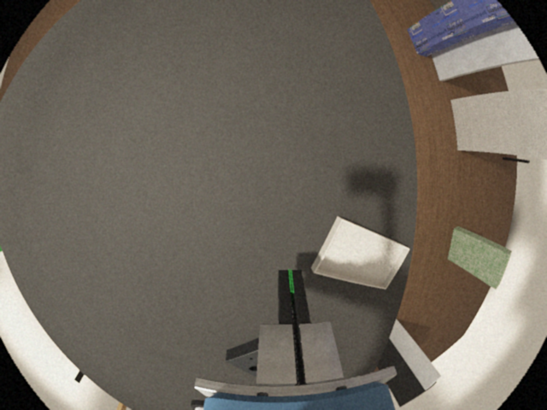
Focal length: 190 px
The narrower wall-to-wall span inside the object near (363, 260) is 55 mm.
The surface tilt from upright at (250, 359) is 90°.
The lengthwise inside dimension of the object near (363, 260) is 107 mm.
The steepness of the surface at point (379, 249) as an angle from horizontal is 0°.
